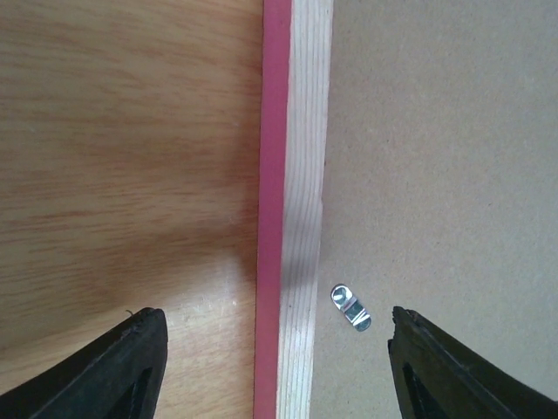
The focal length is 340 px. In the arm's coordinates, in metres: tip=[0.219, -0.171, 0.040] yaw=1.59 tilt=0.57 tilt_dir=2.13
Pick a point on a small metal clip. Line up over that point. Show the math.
Small metal clip: at (345, 301)
Going straight down, the gripper lands at: (235, 286)
Offset right in the picture ≈ 0.040 m
Offset up in the picture ≈ -0.009 m
Picture right, in the arm's axes = (cos(yaw), sin(yaw)) = (cos(1.59), sin(1.59)) = (-0.019, 1.000)
Picture up, in the arm's axes = (-sin(yaw), cos(yaw)) = (-1.000, -0.019)
Move = offset right × picture right + offset up × picture up = 0.040 × (-0.019, 1.000) + (-0.009) × (-1.000, -0.019) = (0.008, 0.040) m
Goal = tip + move = (0.219, -0.171) + (0.008, 0.040) = (0.227, -0.131) m
Distance to move = √(0.008² + 0.040²) = 0.041 m
Lined up already (within 0.02 m)? 0.041 ≥ 0.02, so no
